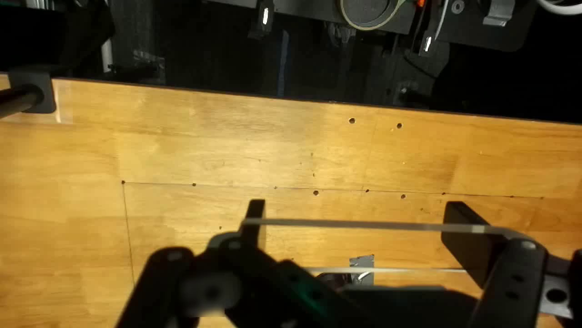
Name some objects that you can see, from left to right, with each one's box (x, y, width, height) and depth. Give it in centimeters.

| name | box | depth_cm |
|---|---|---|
| black clamp | [0, 66, 56, 51] | 43.3 |
| black metal bracket | [8, 66, 48, 47] | 44.2 |
| gray tape piece | [349, 255, 25, 31] | 64.3 |

